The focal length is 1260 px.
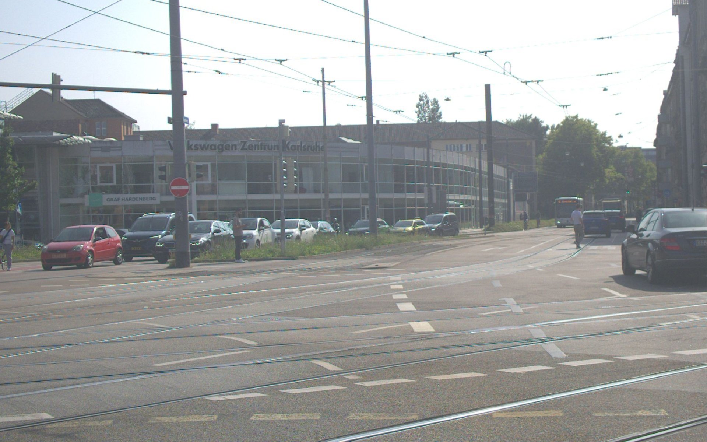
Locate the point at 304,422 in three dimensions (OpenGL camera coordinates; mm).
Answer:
(-330, -1453, -8961)

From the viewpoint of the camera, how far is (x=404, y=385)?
10810 mm

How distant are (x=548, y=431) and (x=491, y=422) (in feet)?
2.17

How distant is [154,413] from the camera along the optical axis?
31.7ft

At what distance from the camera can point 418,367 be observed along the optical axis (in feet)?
40.0

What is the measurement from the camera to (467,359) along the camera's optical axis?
499 inches

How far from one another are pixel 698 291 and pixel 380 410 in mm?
14070

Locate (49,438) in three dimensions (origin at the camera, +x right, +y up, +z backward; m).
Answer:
(-2.07, -1.51, -8.66)

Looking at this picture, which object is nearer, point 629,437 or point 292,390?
point 629,437

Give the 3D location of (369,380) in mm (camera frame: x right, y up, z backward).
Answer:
(160, -1453, -11243)

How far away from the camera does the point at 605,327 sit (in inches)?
625

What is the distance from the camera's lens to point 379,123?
2361 inches

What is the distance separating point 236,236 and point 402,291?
20444 millimetres

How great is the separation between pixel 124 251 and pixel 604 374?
114 ft

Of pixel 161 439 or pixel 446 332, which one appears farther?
pixel 446 332

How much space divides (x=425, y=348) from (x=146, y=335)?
4.28 metres

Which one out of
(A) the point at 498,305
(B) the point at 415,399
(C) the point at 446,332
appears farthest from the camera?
(A) the point at 498,305

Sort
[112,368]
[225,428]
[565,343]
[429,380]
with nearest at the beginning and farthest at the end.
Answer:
[225,428]
[429,380]
[112,368]
[565,343]

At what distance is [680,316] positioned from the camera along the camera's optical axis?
1731 centimetres

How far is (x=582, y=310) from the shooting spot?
18656 millimetres

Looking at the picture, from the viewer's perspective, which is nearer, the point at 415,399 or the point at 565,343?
the point at 415,399

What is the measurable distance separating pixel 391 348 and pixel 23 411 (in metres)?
5.02

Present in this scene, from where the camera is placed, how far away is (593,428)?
27.7ft
